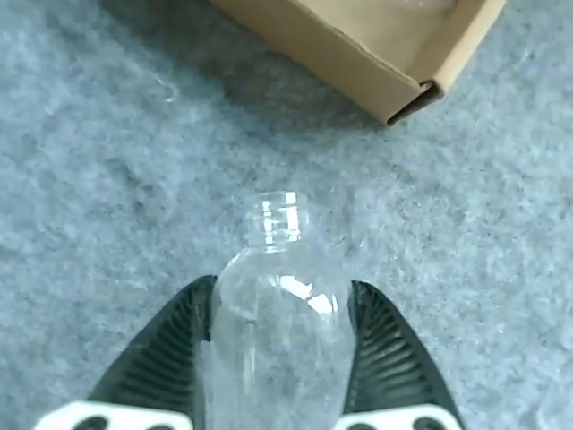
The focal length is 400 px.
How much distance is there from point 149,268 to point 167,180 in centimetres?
3.2

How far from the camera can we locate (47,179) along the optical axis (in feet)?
0.47

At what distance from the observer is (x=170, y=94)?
149mm

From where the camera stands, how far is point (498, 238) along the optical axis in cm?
16.1

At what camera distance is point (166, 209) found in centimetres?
14.6

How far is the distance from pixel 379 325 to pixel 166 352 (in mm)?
52

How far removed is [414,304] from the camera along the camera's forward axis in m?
0.15

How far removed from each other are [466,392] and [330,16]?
0.15m

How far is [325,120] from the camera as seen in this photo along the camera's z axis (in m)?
0.16

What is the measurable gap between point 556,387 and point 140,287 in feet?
0.54

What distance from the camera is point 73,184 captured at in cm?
14.3

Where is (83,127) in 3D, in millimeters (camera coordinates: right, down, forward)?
(-76, -31, 144)

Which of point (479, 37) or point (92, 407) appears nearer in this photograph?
point (92, 407)

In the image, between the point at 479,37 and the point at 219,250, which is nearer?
the point at 479,37

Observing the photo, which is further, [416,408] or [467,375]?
[467,375]

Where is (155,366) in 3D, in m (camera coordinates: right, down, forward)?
(-0.031, 0.033, 0.087)

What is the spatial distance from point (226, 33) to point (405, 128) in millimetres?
77

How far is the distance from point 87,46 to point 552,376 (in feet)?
0.71

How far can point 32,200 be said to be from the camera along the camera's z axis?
0.14 m

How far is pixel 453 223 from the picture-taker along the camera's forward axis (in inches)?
6.26

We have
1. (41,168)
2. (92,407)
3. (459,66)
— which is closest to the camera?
(92,407)

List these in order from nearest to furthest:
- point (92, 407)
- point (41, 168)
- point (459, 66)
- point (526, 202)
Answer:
point (92, 407) < point (459, 66) < point (41, 168) < point (526, 202)

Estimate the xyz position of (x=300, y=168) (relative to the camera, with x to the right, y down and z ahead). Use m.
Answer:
(0.001, -0.018, 0.153)
